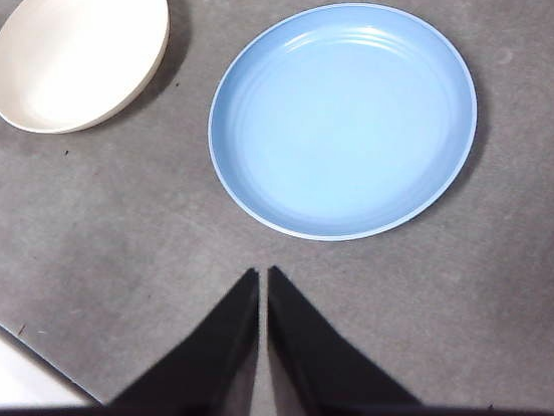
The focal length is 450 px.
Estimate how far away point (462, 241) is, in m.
0.310
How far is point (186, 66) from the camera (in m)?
0.430
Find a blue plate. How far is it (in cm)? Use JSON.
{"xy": [343, 119], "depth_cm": 36.1}
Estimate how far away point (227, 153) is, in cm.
36.3
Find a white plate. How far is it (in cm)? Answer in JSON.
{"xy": [79, 48], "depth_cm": 46.4}
